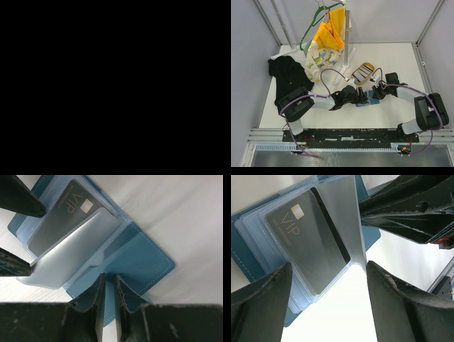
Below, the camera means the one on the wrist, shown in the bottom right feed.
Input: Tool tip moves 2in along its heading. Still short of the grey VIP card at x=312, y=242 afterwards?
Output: no
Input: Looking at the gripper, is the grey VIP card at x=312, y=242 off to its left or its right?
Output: left
